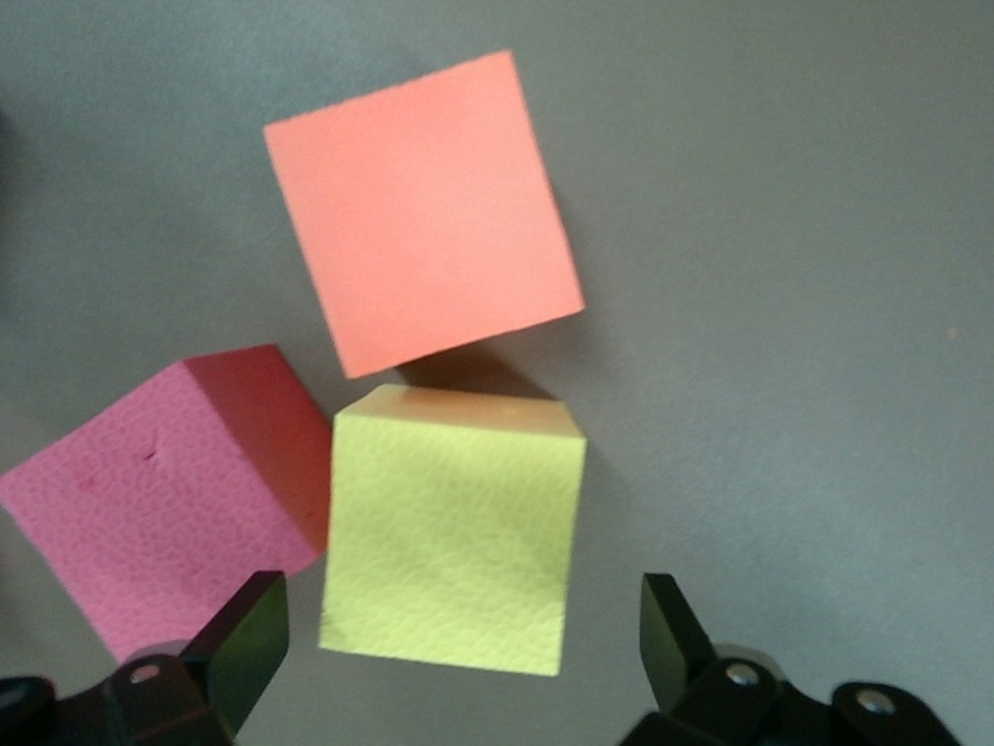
> How long would a straight line from the orange block at column 415, row 185 to the pink block at column 191, row 488 be?
9.1 cm
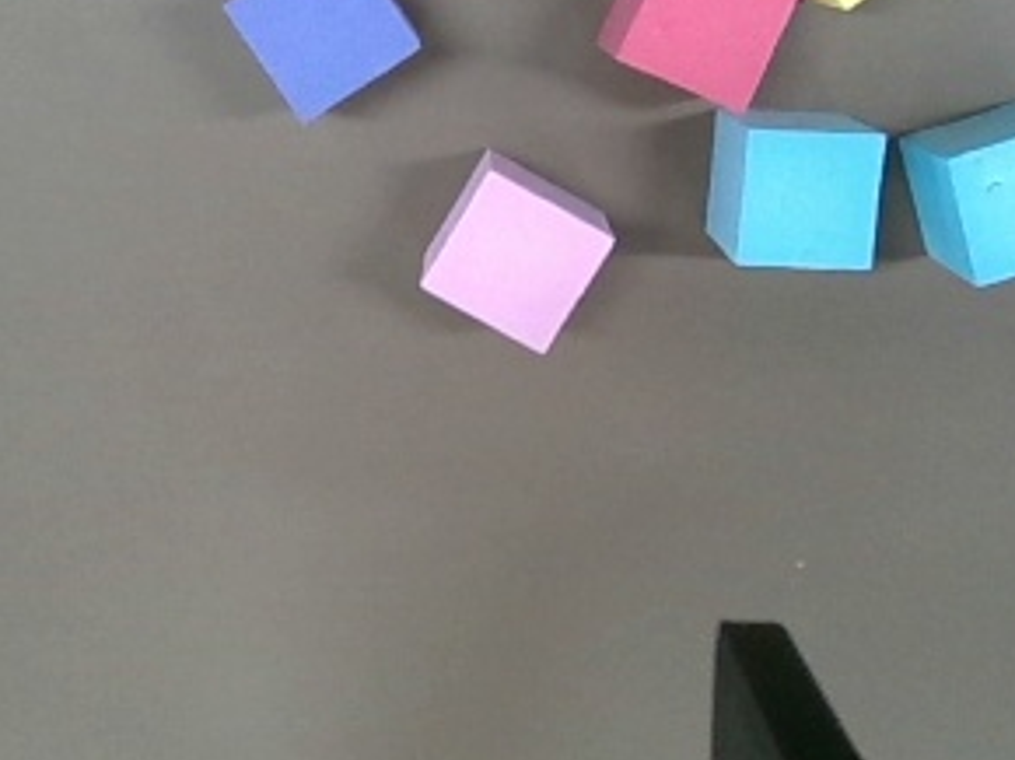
> How long would a straight line from the pink block at column 523, row 243 to the light blue block at column 1006, row 187 be?
20.7 cm
